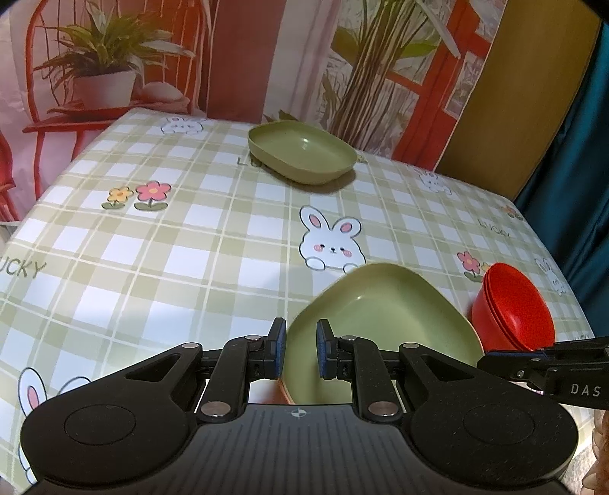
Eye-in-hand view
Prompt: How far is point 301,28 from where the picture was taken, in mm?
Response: 368

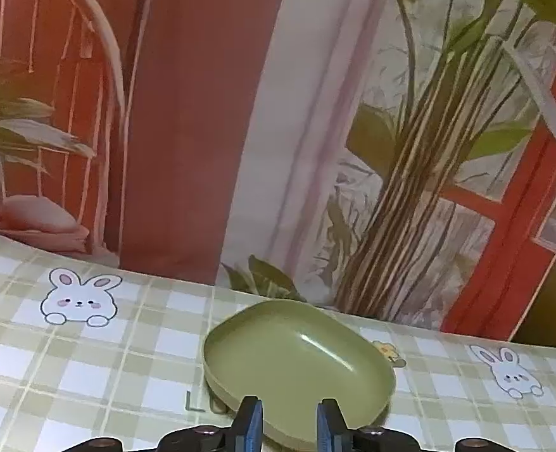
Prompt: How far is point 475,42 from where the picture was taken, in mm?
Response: 396

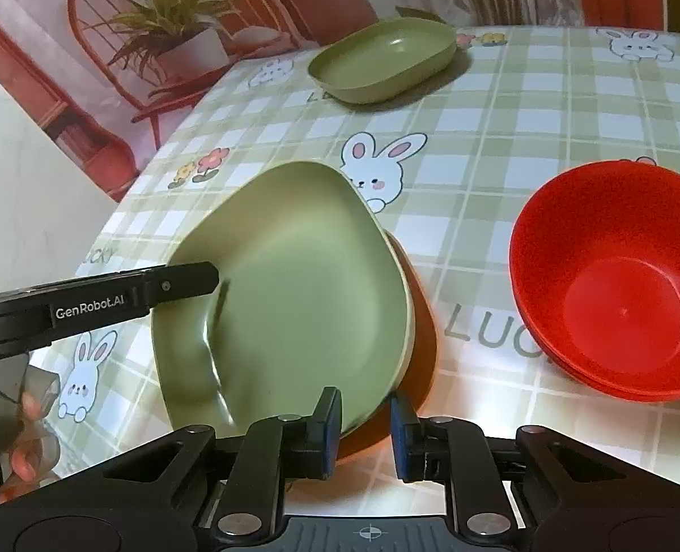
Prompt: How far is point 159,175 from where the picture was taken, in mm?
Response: 499

